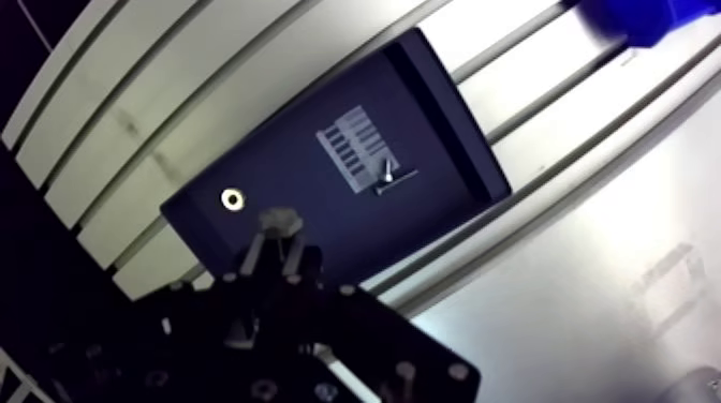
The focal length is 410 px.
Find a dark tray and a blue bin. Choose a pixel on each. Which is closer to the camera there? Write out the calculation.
Dark tray: pixel (386, 114), depth: about 26.4 cm
Blue bin: pixel (647, 18), depth: about 19.6 cm
Comparison: 19.6 < 26.4
Closer to the camera: blue bin
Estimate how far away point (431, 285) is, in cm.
32.1
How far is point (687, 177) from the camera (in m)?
0.271
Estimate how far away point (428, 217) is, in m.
0.290
